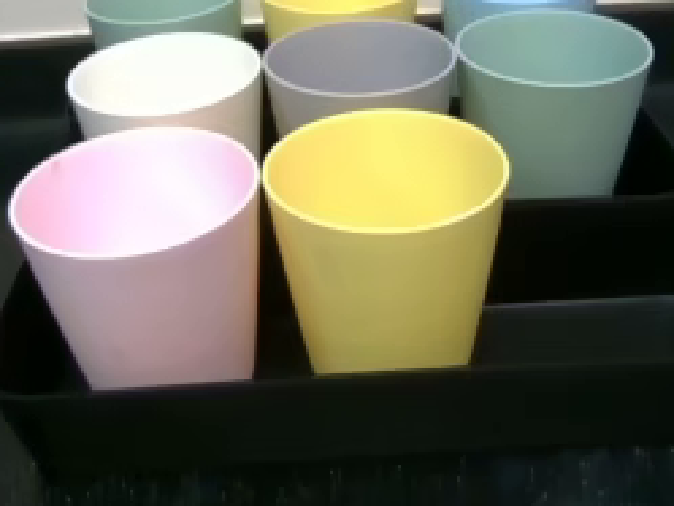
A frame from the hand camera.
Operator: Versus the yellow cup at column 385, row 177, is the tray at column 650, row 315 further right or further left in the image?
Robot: Right
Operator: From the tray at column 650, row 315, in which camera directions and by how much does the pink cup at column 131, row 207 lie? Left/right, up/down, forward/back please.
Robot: Left 0.197 m, up 0.042 m, back 0.036 m
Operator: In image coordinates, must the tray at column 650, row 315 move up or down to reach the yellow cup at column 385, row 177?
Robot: Up
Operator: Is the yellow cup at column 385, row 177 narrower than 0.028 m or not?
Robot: No
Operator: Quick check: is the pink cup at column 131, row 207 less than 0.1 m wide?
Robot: Yes
